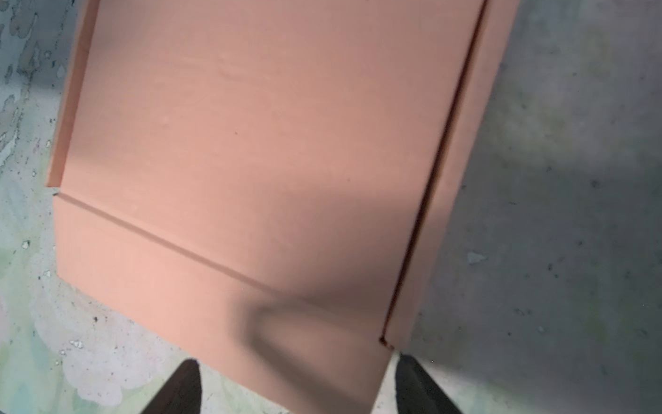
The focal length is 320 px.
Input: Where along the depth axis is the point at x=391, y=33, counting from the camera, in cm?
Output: It's roughly 9.4 centimeters from the lens.
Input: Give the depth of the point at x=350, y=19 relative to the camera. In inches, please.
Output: 3.8 inches, roughly.
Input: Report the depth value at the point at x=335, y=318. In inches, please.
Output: 4.0 inches, roughly.
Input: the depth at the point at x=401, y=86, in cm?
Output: Roughly 9.3 centimeters.
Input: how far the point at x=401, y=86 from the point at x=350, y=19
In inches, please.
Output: Straight line: 1.0 inches.
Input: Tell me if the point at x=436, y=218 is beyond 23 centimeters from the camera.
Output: nope
